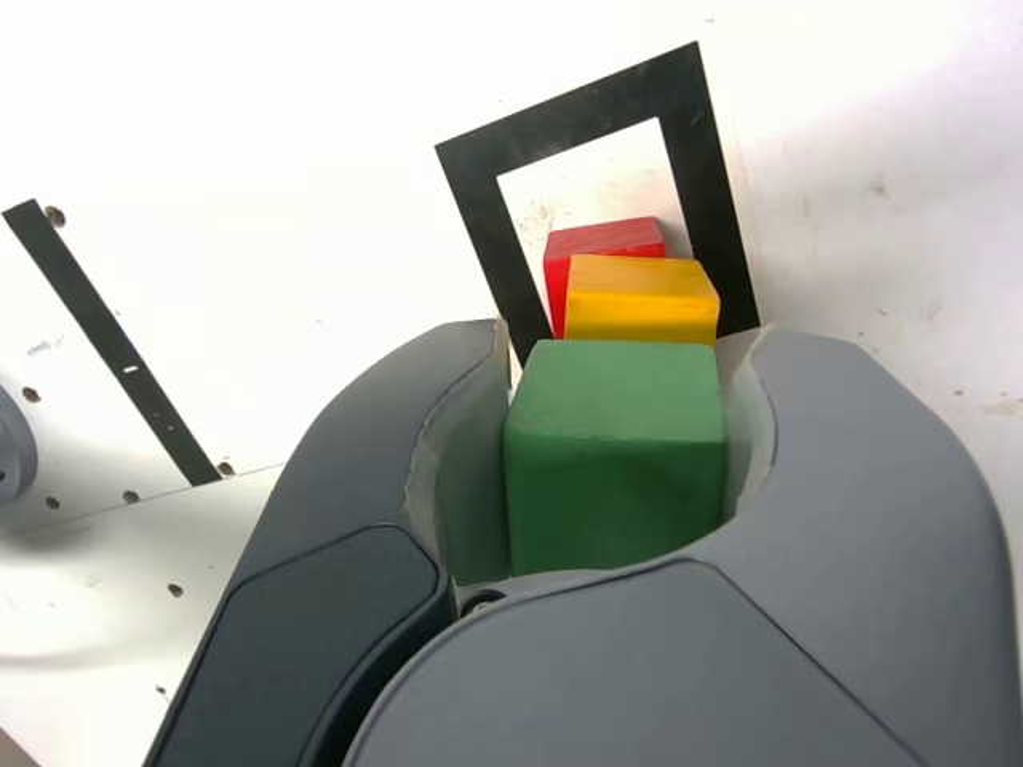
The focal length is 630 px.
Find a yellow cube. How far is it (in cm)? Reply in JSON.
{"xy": [624, 299], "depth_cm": 16.6}
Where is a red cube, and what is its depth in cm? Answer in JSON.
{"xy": [633, 235], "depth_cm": 21.3}
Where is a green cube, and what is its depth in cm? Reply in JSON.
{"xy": [616, 456], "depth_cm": 10.9}
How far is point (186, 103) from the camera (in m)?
0.24
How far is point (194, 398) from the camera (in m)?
0.30
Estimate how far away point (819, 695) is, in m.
0.05
